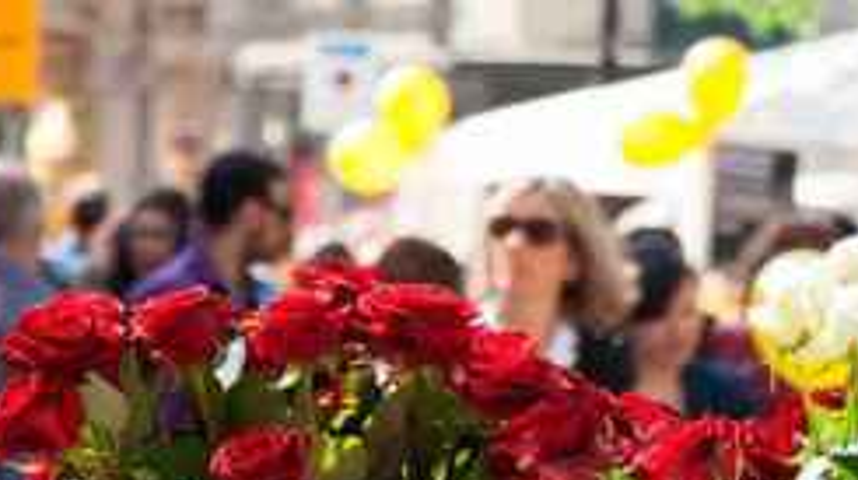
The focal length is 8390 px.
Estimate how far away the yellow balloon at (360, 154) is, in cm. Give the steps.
Edge pixels: (367, 119), (367, 199)
Actual size ≈ 24.5 cm
Apparent size = 199 − 119 = 80 px
Depth = focal length × actual size / apparent size = 8390 × 24.5 / 80 = 2569.4 cm
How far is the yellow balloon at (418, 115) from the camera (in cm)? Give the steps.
Edge pixels: (412, 64), (412, 155)
Actual size ≈ 28.0 cm
Apparent size = 155 − 64 = 91 px
Depth = focal length × actual size / apparent size = 8390 × 28.0 / 91 = 2581.5 cm
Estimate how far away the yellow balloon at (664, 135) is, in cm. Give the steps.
Edge pixels: (620, 147), (707, 130)
Actual size ≈ 28.6 cm
Apparent size = √((707 − 620)² + (147 − 130)²) = 89 px
Depth = focal length × actual size / apparent size = 8390 × 28.6 / 89 = 2696.1 cm
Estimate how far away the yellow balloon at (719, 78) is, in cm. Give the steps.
Edge pixels: (715, 36), (715, 130)
Actual size ≈ 30.2 cm
Apparent size = 130 − 36 = 94 px
Depth = focal length × actual size / apparent size = 8390 × 30.2 / 94 = 2695.5 cm
